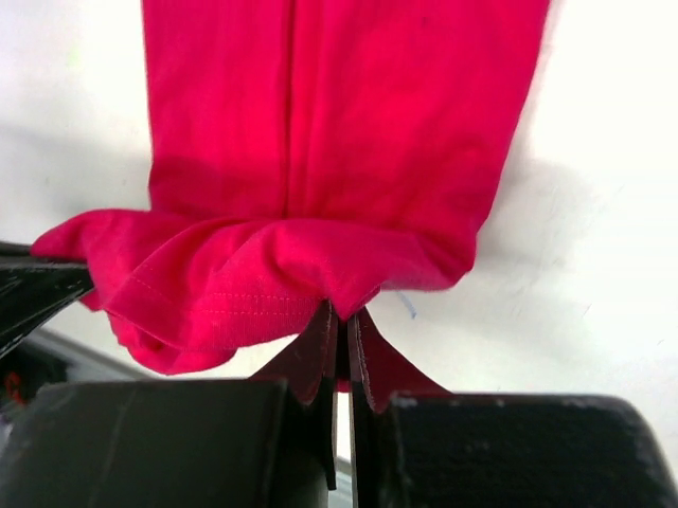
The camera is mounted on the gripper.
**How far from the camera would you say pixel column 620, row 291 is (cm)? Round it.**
Close to 20 centimetres.

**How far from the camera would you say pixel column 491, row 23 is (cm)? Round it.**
Close to 18 centimetres.

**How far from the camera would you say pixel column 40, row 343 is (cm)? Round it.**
Close to 40 centimetres.

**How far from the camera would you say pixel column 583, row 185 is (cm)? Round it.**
Close to 19 centimetres.

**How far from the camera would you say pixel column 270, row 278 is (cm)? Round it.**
Close to 16 centimetres.

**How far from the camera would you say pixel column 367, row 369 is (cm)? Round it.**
Close to 9 centimetres.

